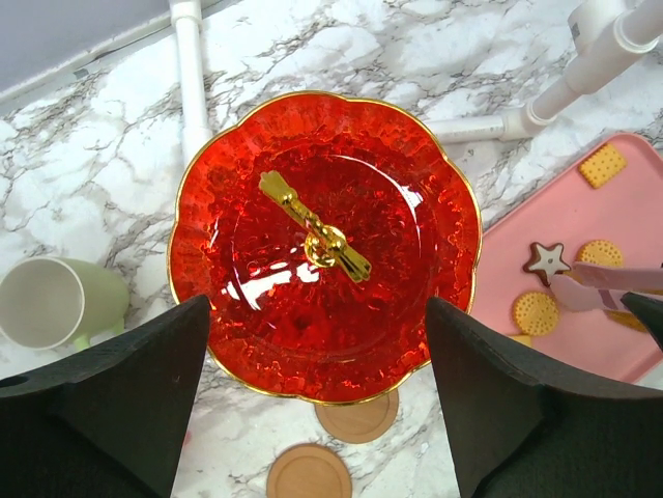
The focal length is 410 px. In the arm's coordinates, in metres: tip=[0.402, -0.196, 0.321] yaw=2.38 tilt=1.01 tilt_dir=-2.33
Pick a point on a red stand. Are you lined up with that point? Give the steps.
Red stand: at (393, 187)
Spot straight below the gripper: (329, 308)
Offset right in the image ~ 0.039 m
Offset up in the image ~ 0.066 m
Image right, in the arm's axes = (cos(yaw), sin(yaw)) = (cos(2.38), sin(2.38)) = (-0.724, 0.690)
Image up, in the arm's axes = (-sin(yaw), cos(yaw)) = (-0.690, -0.724)
Move = offset right * image right + offset up * image up = 0.039 * (-0.724, 0.690) + 0.066 * (-0.690, -0.724) = (-0.074, -0.021) m
Target = tip + move = (0.402, -0.196) + (-0.074, -0.021) = (0.328, -0.217) m
Distance to move = sqrt((-0.074)**2 + (-0.021)**2) = 0.077 m
Lined up (within 0.02 m)? 0.077 >= 0.02, so no
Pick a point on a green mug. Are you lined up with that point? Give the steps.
Green mug: at (53, 301)
Spot straight below the gripper: (329, 308)
Offset right in the image ~ -0.281 m
Offset up in the image ~ 0.007 m
Image right, in the arm's axes = (cos(yaw), sin(yaw)) = (cos(2.38), sin(2.38)) = (-0.724, 0.690)
Image up, in the arm's axes = (-sin(yaw), cos(yaw)) = (-0.690, -0.724)
Move = offset right * image right + offset up * image up = -0.281 * (-0.724, 0.690) + 0.007 * (-0.690, -0.724) = (0.199, -0.199) m
Target = tip + move = (0.402, -0.196) + (0.199, -0.199) = (0.601, -0.395) m
Distance to move = sqrt(0.199**2 + (-0.199)**2) = 0.281 m
Lined up (within 0.02 m)? 0.281 >= 0.02, so no
